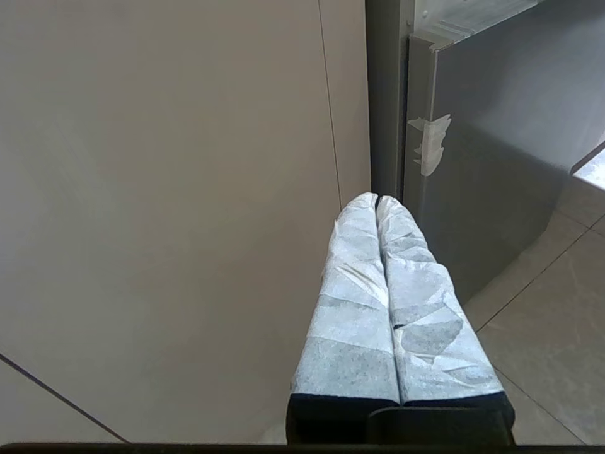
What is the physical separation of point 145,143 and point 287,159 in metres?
0.20

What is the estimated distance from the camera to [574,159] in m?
1.10

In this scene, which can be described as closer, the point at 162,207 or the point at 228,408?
the point at 162,207

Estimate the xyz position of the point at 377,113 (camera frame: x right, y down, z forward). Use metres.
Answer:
(0.121, -0.180, 0.645)

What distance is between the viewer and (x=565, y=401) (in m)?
0.97

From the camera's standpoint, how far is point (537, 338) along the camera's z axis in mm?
1081

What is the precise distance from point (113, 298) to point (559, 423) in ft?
3.42

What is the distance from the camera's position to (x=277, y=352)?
2.819 feet

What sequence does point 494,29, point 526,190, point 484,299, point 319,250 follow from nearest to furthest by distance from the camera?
point 494,29
point 319,250
point 526,190
point 484,299

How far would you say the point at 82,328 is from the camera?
0.54 metres

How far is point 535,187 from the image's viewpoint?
3.344ft

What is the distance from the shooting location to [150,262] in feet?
1.78

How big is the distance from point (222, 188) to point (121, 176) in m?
0.12

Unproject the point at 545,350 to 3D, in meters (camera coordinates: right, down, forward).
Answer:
(0.667, 0.340, 1.057)

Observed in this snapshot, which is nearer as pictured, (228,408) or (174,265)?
(174,265)

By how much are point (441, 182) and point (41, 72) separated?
1.881ft

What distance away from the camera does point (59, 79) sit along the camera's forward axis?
37.3 cm
